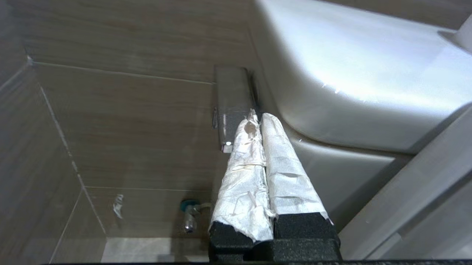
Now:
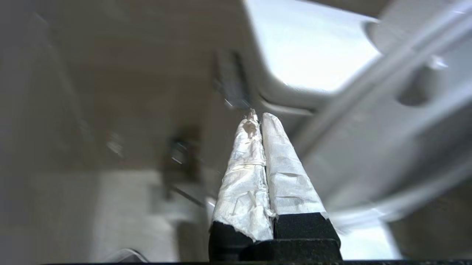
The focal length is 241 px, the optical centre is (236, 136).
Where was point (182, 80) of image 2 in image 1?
[192, 128]
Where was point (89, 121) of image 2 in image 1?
[88, 178]
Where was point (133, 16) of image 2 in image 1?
[130, 50]
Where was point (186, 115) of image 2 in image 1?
[198, 171]
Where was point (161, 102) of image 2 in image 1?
[168, 155]
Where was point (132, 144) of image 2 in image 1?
[138, 206]
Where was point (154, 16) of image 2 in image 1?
[154, 49]
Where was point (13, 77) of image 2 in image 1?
out of view
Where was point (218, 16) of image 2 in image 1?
[231, 46]
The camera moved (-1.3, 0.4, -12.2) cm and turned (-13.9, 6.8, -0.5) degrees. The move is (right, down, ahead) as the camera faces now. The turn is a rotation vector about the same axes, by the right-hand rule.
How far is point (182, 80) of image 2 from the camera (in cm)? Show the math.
In image 1: (192, 128)
Lens distortion: small
Without the rotation = (192, 128) rotated by (13.9, -6.8, 0.5) degrees = (159, 66)
Disparity in x = 159 - 182 = -23 px
Pixels from centre = 159 - 236 = -77 px
Depth = (focal length * move right - pixels from centre * move ahead) / disparity = (241 * (-1.3) - (-77) * (-12.2)) / (-23) = (-313.3 - 939.4) / (-23) = -1252.7 / (-23) = 54.5 cm
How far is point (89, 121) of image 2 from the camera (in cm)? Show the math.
In image 1: (88, 178)
Lens distortion: small
Without the rotation = (88, 178) rotated by (13.9, -6.8, 0.5) degrees = (47, 119)
Disparity in x = 47 - 89 = -42 px
Pixels from centre = 47 - 236 = -189 px
Depth = (focal length * move right - pixels from centre * move ahead) / disparity = (241 * (-1.3) - (-189) * (-12.2)) / (-42) = (-313.3 - 2305.8) / (-42) = -2619.1 / (-42) = 62.4 cm
